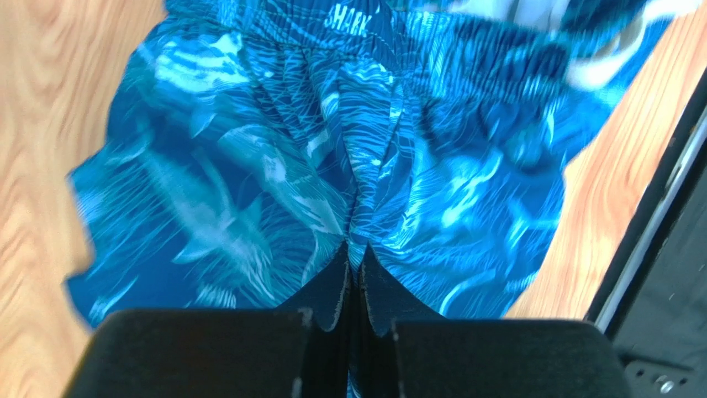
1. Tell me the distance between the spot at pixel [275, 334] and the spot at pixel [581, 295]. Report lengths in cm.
29.1 centimetres
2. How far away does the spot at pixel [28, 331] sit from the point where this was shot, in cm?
23.0 centimetres
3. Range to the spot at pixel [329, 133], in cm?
19.0 centimetres
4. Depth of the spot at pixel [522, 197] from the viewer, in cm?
21.7 centimetres
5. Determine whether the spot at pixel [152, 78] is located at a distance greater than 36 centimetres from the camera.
no
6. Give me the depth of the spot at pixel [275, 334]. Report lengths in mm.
33 millimetres
